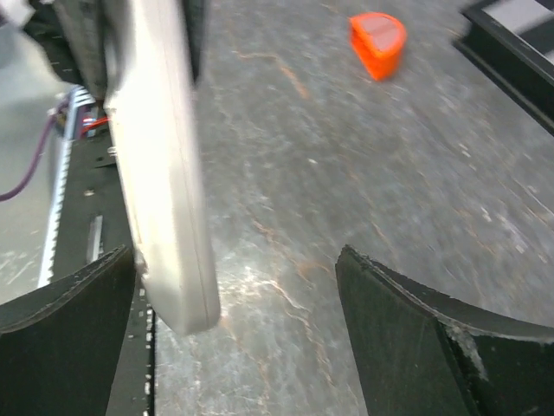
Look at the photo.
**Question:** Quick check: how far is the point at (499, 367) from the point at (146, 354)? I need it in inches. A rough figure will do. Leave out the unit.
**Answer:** 12

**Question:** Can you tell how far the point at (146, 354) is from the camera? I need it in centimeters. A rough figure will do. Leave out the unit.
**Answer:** 31

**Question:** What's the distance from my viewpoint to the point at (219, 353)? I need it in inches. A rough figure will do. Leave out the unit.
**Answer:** 12

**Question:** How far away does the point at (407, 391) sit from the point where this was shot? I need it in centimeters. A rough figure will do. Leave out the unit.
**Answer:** 9

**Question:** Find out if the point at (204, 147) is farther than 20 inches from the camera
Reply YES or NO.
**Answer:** NO.

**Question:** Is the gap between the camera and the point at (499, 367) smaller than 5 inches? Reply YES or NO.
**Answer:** YES.

